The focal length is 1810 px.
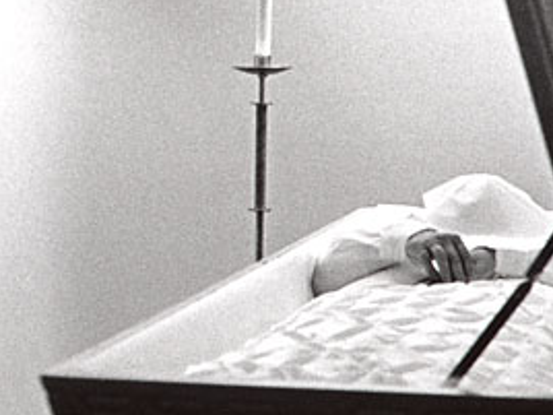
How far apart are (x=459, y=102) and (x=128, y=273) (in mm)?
1138

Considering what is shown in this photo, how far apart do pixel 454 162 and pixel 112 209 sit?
1057mm

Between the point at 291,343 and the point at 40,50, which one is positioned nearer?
the point at 291,343

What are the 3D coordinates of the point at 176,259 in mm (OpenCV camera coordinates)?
(-310, 160, 5580)

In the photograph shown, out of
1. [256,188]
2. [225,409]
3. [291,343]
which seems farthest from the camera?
[256,188]

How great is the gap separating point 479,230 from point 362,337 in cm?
139

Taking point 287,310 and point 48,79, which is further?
point 48,79

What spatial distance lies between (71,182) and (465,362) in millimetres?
3355

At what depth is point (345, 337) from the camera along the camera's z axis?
9.64 feet

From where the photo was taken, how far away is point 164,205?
18.3ft

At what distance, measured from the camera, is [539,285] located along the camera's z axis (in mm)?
3721

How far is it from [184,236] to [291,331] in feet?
8.53

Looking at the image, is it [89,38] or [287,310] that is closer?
[287,310]

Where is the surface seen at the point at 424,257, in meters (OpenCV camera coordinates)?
(0.33, 0.11, 3.99)

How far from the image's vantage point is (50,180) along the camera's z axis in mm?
5501

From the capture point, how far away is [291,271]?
374cm

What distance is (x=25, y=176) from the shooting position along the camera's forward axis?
546 cm

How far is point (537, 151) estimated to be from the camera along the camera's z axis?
5.42 metres

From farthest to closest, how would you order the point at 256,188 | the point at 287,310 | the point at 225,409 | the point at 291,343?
the point at 256,188 → the point at 287,310 → the point at 291,343 → the point at 225,409

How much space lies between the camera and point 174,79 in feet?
18.1

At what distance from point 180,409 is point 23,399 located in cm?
344

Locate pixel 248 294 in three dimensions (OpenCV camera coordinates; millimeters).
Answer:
(-51, 159, 3310)

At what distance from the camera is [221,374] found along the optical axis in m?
2.30
